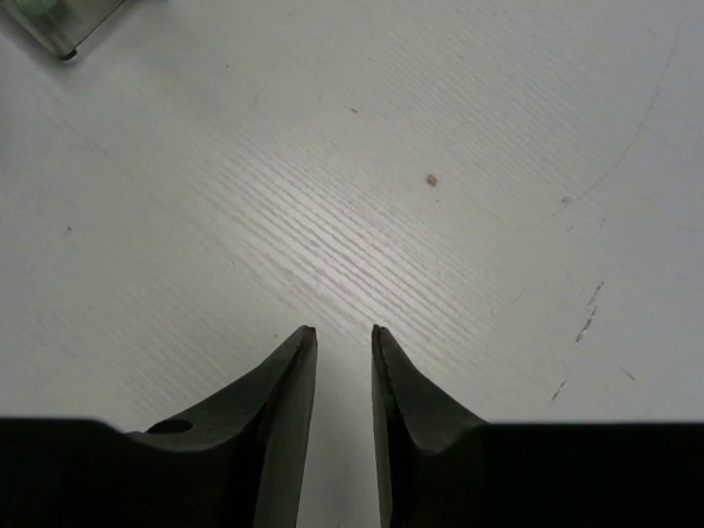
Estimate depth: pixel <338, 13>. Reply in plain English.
It's 274 millimetres away.
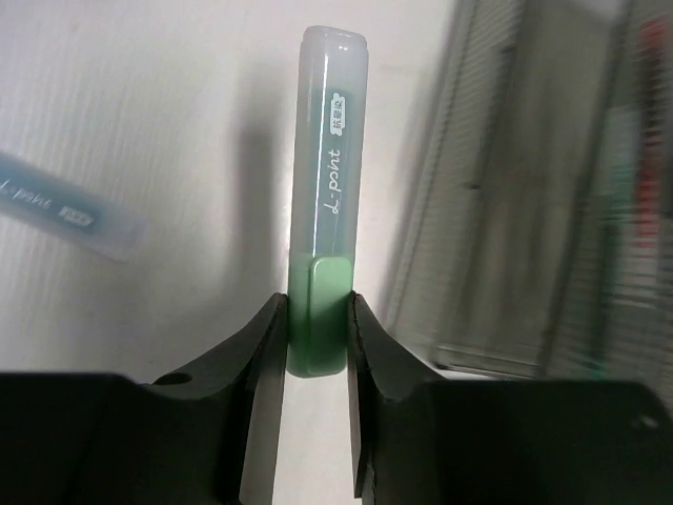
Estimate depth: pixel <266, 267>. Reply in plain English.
It's 220 millimetres away.
